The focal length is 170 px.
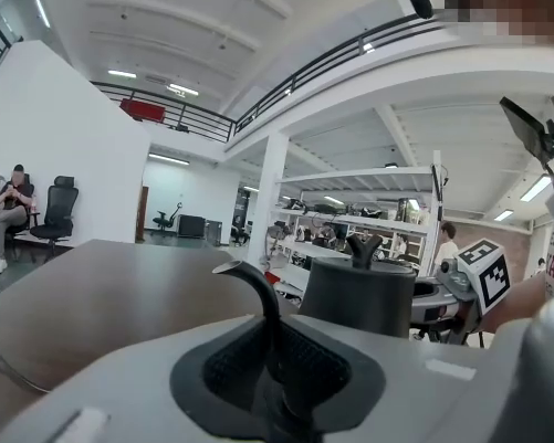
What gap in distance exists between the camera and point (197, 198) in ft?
15.13

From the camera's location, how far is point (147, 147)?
2.01 meters

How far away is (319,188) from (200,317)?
2.21 m

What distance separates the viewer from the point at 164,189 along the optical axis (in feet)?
13.33

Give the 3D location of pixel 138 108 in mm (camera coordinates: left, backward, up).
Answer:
(3110, -2769, 2685)

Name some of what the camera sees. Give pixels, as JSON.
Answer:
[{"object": "thin curved spout", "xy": [263, 288]}]

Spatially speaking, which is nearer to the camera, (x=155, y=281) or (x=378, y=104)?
(x=155, y=281)

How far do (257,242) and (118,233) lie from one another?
204.5 cm

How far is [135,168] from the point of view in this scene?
1.92 m

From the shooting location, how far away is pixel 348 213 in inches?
56.47

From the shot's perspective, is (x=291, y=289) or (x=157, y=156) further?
(x=157, y=156)

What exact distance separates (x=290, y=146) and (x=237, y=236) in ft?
11.32

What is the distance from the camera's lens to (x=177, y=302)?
1.138ft

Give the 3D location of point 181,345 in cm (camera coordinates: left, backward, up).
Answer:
(5.0, -6.6, -6.5)

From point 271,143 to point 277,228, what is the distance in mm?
1288

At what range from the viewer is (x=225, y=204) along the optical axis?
5.11 metres

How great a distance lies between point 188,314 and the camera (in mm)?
313

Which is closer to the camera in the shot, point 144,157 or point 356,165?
point 144,157
